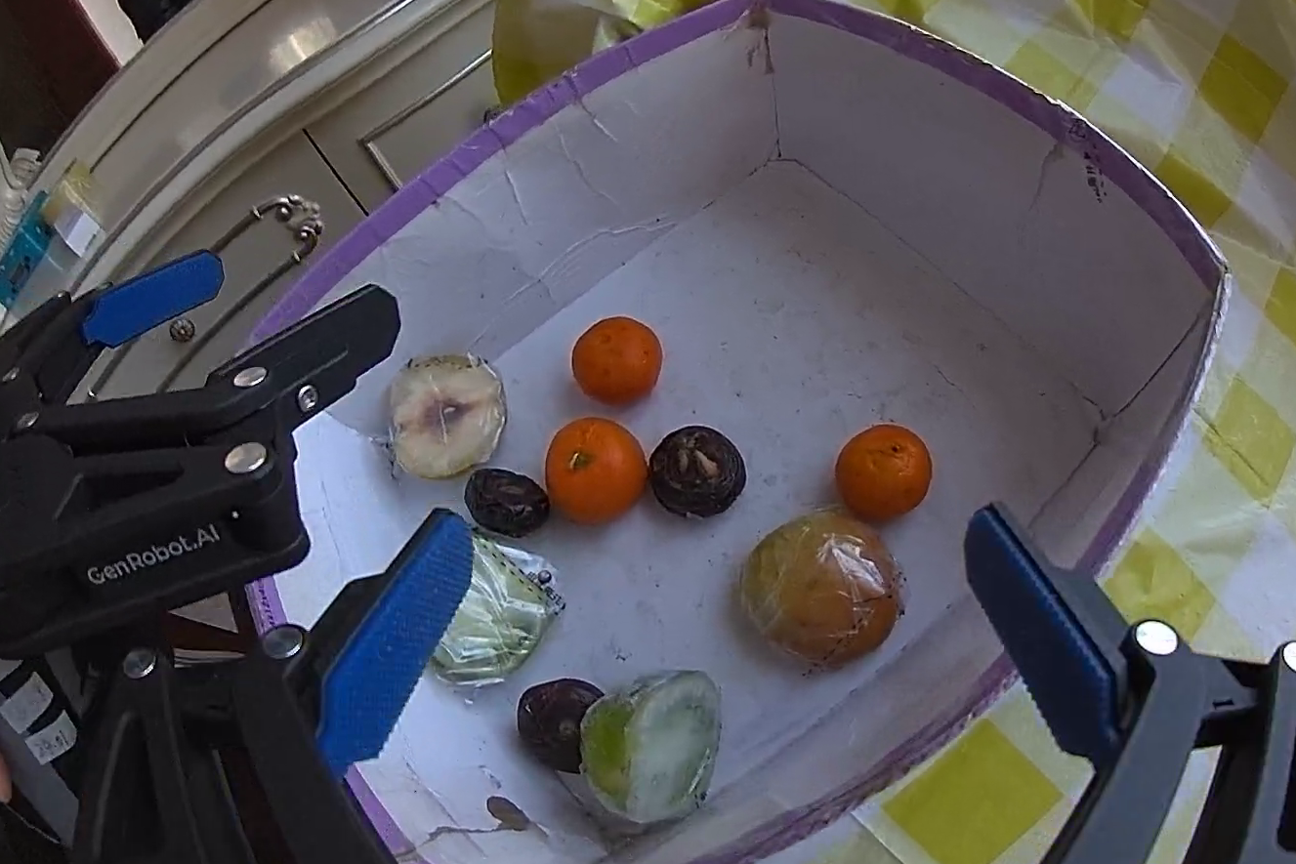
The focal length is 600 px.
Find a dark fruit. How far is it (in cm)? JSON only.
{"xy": [552, 710], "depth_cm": 19.7}
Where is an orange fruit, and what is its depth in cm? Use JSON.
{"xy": [882, 468], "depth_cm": 22.0}
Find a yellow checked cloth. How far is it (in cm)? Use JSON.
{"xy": [1175, 31], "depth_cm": 28.2}
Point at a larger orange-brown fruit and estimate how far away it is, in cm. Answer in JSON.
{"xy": [595, 468], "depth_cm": 23.8}
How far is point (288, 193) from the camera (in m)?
0.420
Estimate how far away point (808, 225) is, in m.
0.323
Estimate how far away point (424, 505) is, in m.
0.279
